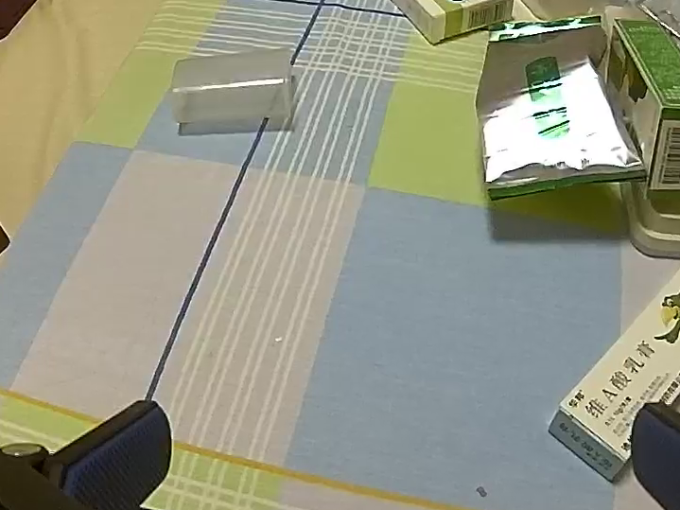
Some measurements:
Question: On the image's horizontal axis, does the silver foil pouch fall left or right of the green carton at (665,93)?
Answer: left

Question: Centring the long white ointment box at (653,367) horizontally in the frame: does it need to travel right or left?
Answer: left

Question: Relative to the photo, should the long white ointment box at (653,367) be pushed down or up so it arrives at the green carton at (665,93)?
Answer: up

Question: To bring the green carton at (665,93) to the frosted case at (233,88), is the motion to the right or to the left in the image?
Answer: left

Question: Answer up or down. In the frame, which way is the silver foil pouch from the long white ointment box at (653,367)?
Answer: up

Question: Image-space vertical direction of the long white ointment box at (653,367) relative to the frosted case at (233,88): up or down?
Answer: down

